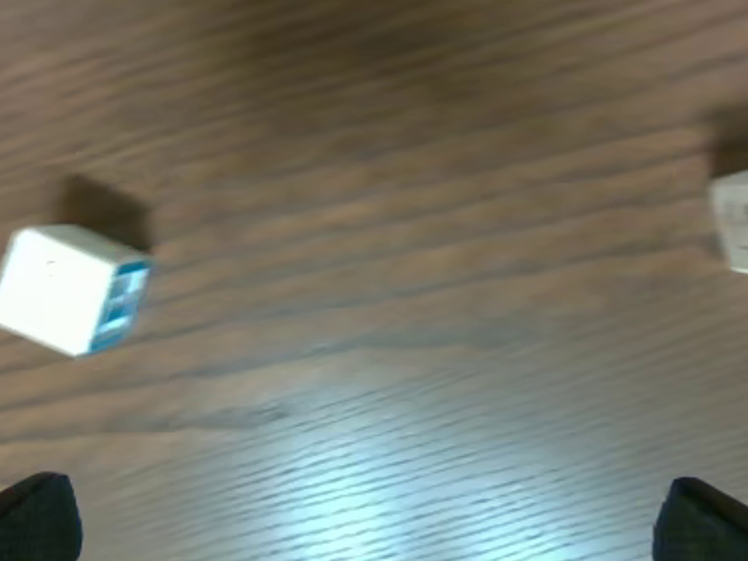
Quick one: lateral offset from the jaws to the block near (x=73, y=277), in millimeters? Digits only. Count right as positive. -83
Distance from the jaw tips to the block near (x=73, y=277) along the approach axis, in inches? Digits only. 3.7
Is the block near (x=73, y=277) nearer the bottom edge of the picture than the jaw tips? no
